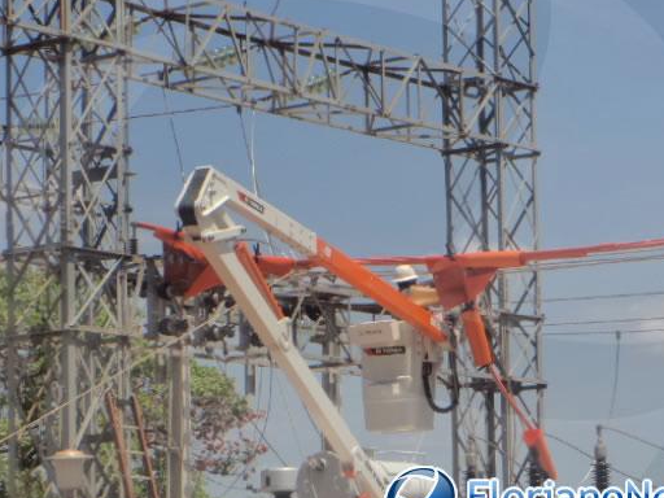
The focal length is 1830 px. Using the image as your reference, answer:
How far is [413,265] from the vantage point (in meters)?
23.5

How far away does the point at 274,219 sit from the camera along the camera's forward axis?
20.0m

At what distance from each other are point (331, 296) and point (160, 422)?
7.36m

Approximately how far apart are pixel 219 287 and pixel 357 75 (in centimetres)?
475

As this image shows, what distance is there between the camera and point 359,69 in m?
30.6

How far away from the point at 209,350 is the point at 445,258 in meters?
6.83

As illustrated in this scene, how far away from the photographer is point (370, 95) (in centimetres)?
3066

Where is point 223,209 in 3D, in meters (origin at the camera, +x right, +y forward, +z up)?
(-1.11, 18.76, 0.40)

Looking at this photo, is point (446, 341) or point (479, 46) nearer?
point (446, 341)

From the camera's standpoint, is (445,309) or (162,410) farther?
(162,410)

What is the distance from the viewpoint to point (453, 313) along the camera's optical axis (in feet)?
75.0

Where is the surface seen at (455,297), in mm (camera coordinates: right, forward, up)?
(1534, 22704, -602)

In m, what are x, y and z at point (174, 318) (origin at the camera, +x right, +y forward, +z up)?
(-2.33, 27.20, -1.03)

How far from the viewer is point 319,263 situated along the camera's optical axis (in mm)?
21345

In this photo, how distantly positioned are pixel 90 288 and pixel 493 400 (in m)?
11.3

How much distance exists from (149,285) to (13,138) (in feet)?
9.67

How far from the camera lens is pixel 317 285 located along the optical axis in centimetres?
2942

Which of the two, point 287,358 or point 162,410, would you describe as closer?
point 287,358

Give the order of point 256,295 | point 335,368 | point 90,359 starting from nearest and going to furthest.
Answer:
point 256,295
point 90,359
point 335,368

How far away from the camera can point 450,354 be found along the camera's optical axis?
74.6ft

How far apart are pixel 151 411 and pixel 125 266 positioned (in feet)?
39.1

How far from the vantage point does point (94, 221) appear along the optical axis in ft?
84.6

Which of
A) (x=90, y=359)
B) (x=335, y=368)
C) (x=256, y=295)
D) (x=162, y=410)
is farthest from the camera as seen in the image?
(x=162, y=410)
